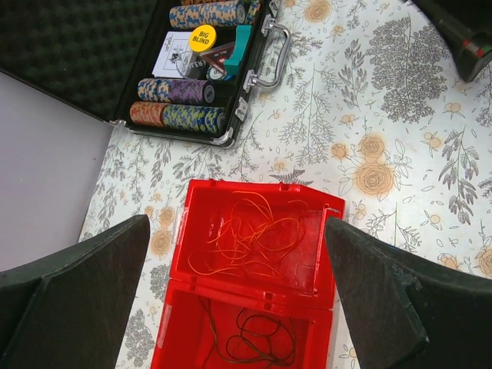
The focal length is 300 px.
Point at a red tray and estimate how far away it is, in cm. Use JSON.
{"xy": [301, 282], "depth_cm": 36.0}
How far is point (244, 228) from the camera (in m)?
0.409
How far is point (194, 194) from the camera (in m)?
0.366
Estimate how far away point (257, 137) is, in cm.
44.1
